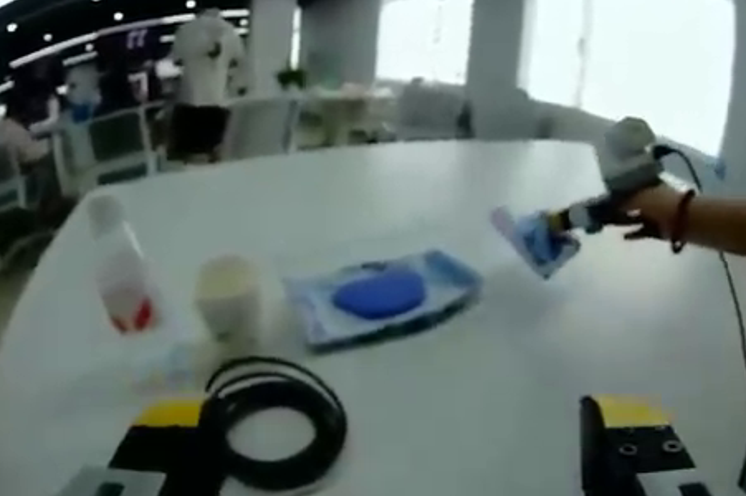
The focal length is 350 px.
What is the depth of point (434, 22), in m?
3.183
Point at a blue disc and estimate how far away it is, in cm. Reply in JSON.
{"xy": [389, 293], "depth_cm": 38.8}
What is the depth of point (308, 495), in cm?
19.0
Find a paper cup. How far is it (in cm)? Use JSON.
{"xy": [227, 285], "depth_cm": 26.8}
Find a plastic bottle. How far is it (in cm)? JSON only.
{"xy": [128, 295], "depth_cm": 20.8}
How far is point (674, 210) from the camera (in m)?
0.263
